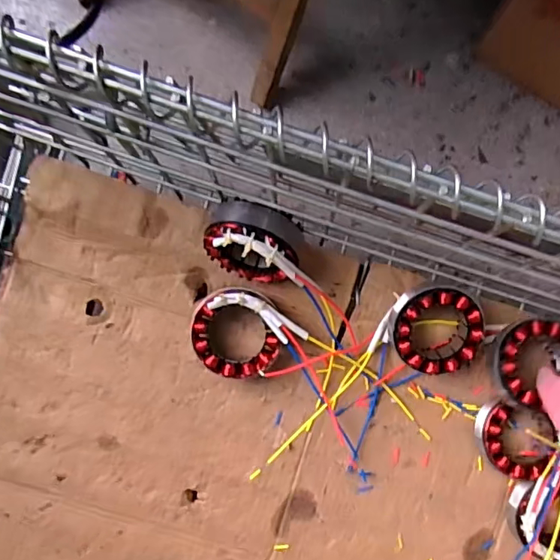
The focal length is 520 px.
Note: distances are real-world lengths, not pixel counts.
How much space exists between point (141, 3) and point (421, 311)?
520mm

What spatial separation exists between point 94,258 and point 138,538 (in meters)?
0.288

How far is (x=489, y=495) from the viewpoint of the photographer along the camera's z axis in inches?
20.18

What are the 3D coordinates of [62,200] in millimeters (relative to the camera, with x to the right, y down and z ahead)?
(-205, -73, 521)

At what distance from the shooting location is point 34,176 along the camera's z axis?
0.530 metres

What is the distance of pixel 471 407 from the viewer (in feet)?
1.715

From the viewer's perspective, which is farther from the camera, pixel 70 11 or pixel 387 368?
pixel 70 11

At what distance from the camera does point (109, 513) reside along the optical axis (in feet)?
1.723

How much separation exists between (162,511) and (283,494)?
124 millimetres

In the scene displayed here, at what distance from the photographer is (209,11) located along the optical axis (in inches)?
27.02

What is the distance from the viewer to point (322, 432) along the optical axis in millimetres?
524

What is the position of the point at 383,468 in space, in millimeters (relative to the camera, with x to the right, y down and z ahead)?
(107, 194, 515)

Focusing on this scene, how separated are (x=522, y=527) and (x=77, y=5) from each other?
788 millimetres

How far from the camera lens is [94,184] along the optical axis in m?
0.514

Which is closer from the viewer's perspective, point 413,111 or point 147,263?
point 147,263

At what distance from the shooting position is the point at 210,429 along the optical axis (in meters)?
0.526

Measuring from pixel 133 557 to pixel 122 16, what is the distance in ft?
2.058

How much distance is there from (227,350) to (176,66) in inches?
14.55

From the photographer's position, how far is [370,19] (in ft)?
2.248

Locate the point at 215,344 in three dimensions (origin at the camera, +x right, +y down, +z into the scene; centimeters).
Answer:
(-6.4, 6.6, 52.4)

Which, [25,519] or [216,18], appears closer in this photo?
[25,519]
